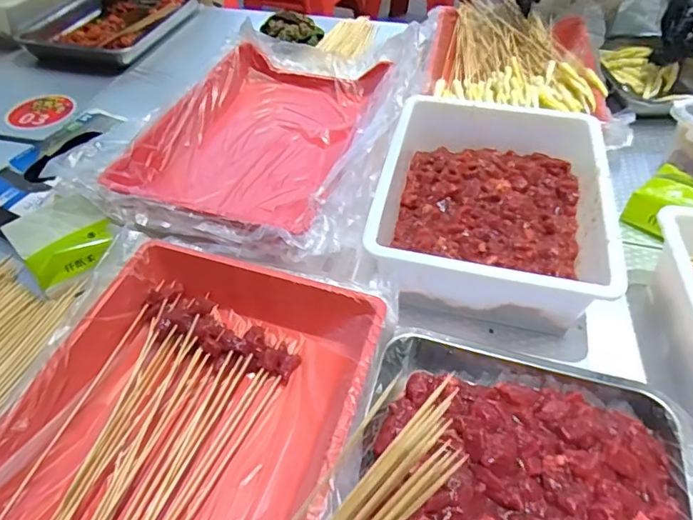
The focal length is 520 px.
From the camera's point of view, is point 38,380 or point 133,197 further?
point 133,197

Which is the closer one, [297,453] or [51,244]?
[297,453]

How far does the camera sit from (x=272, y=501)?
15.83 inches

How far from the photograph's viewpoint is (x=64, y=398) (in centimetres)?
42.6

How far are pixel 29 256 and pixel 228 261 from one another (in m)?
0.229

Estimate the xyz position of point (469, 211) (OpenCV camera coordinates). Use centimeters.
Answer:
(14.6, -5.9, 63.9)

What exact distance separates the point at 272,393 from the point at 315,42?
0.821 metres

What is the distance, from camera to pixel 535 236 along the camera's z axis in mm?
619

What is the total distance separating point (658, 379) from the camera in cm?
52.9

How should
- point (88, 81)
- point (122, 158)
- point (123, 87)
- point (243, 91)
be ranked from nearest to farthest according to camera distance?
point (122, 158) < point (243, 91) < point (123, 87) < point (88, 81)

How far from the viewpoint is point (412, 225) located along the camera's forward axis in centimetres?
62.4

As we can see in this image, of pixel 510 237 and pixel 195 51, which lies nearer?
pixel 510 237

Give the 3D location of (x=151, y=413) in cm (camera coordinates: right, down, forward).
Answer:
(-16.7, 13.1, 43.6)

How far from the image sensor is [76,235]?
1.835ft

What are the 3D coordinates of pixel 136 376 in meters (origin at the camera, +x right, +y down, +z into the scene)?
(-0.189, 0.105, 0.458)

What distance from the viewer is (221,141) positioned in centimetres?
71.6

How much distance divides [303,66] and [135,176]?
0.351 m

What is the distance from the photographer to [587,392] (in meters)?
0.470

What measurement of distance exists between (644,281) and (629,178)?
0.686ft

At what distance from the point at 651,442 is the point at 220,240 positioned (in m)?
0.426

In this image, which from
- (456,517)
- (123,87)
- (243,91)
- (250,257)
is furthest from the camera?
(123,87)

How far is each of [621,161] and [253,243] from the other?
21.89 inches

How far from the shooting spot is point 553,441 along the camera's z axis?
44.0cm
